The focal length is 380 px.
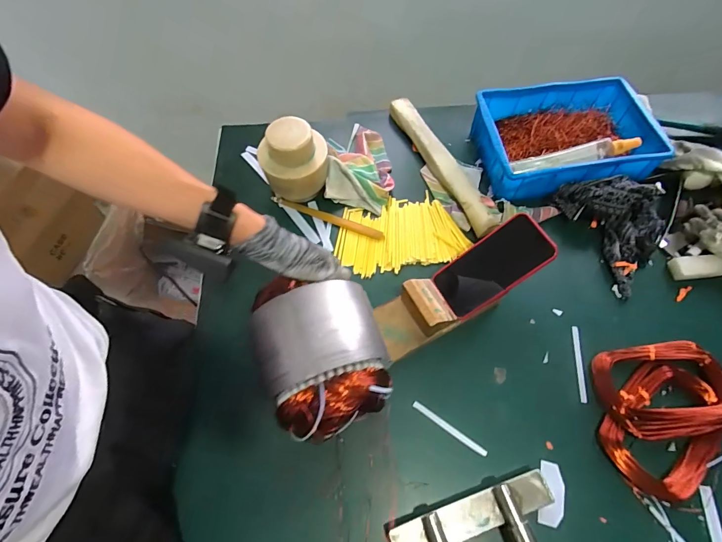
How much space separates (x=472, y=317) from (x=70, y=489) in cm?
47.2

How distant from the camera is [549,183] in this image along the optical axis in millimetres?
637

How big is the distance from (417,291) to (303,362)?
20.2cm

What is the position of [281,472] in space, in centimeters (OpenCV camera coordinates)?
(-10.7, 27.3, 52.2)

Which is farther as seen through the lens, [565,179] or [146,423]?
[565,179]

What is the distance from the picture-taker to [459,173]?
68.1cm

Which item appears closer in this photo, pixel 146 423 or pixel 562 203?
pixel 146 423

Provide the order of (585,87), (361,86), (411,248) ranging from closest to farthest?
(411,248), (585,87), (361,86)

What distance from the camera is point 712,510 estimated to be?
18.11 inches

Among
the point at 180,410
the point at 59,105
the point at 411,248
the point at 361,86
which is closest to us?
the point at 59,105

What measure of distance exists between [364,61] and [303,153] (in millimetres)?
1081

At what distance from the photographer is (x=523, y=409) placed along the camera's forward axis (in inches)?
20.60

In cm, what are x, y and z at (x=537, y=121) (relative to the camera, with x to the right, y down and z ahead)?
(31.6, -26.6, 68.5)

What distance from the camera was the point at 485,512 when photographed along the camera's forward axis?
44.8 centimetres

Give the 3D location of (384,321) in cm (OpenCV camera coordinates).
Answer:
(3.5, 7.4, 56.6)

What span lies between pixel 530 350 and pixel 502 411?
10.0cm

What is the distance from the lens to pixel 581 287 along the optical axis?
60.6cm

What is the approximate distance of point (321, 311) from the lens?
16.47 inches

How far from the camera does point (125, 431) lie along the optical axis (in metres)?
0.35

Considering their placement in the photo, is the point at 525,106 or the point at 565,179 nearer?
the point at 565,179

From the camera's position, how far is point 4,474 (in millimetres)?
195

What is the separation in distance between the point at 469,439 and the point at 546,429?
105 mm

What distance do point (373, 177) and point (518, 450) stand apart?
464mm
